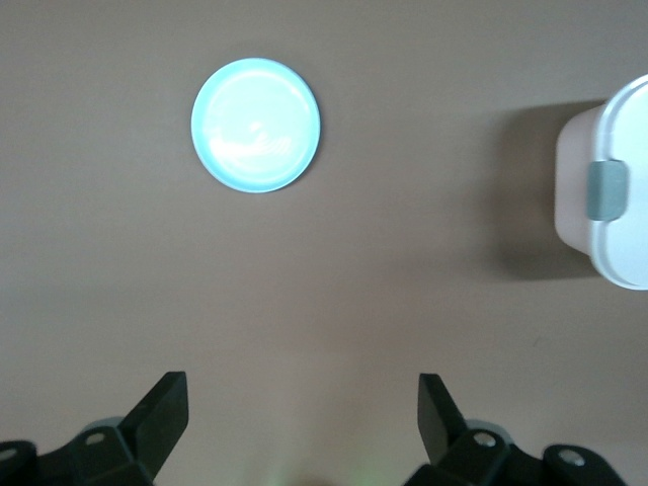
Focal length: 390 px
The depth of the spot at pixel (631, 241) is 44 cm.
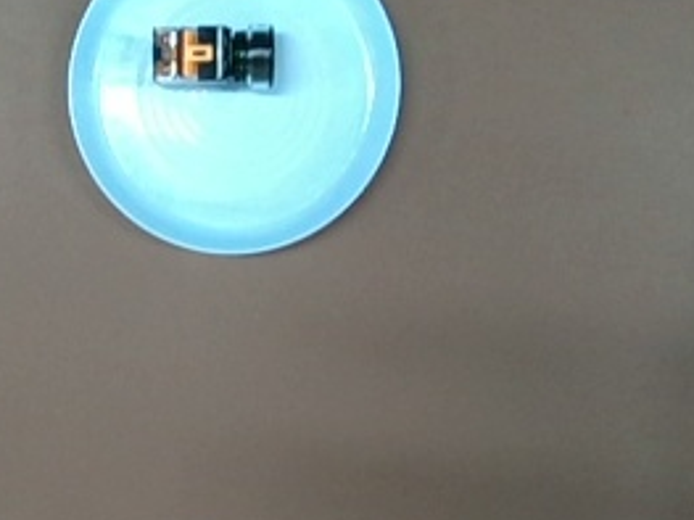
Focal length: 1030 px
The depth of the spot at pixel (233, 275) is 60 cm.
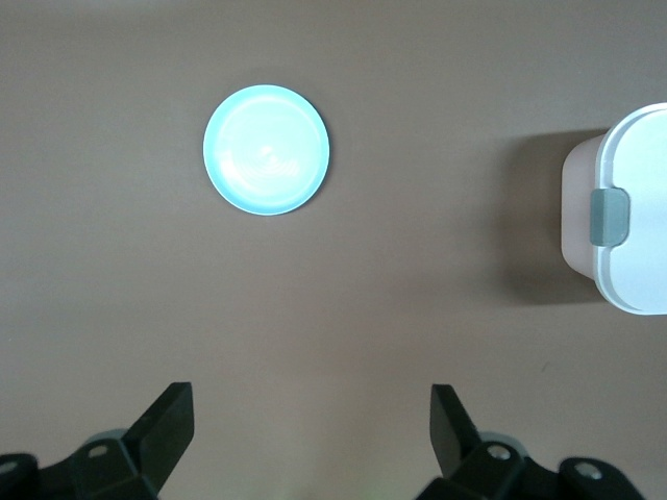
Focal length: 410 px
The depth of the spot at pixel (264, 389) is 67 cm.
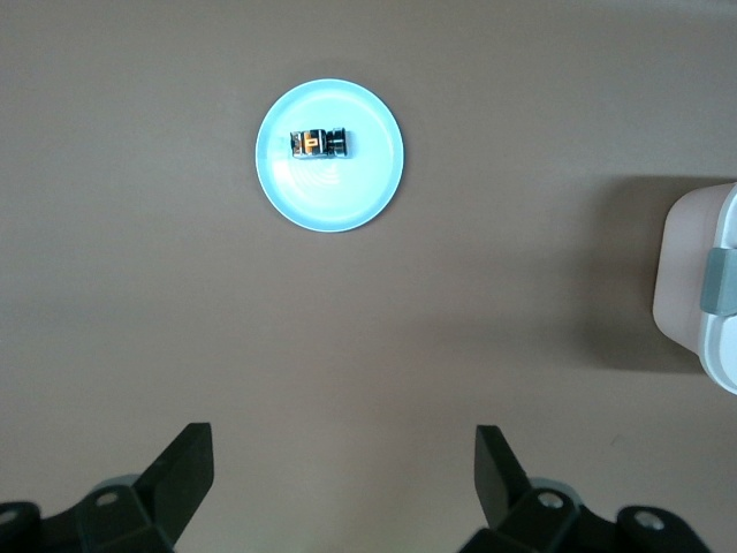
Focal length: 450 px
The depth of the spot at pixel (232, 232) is 59 cm.
